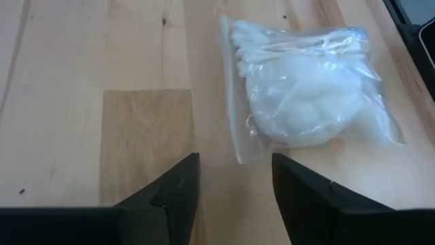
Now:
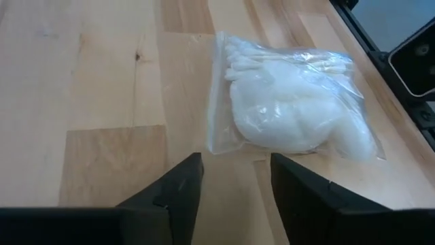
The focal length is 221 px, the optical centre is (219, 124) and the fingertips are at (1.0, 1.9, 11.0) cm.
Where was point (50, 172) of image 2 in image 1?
[91, 130]
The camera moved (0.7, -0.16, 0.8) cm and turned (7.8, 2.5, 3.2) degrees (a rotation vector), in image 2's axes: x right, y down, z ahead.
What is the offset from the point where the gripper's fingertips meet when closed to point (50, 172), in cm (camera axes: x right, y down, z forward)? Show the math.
Same point in image 1: (91, 130)
Lens distortion: small
Without the rotation = (91, 130) rotated by (-7.8, -2.5, -3.2) degrees = (77, 169)
Shift in x = 77 − 50 = 27 px
Pixels from centre = 77 − 219 = -142 px
Depth = (focal length × move right − pixels from centre × move ahead) / shift = (221 × 0.7 − (-142) × 0.8) / 27 = (154.7 − (-113.6)) / 27 = 268.3 / 27 = 9.9 cm
Right of the camera = (x − centre x) × depth / focal length = (50 − 219) × 9.9 / 221 = -7.6 cm
Down from the camera = (y − centre y) × depth / focal length = (172 − 124) × 9.9 / 221 = 2.2 cm
From the fingertips = (right, down, depth) − fingertips = (-7.6, 2.2, 9.9) − (1.0, 1.9, 11.0) = (-8.6, 0.3, -1.1) cm
If I closed now, would that point be between the fingertips? no
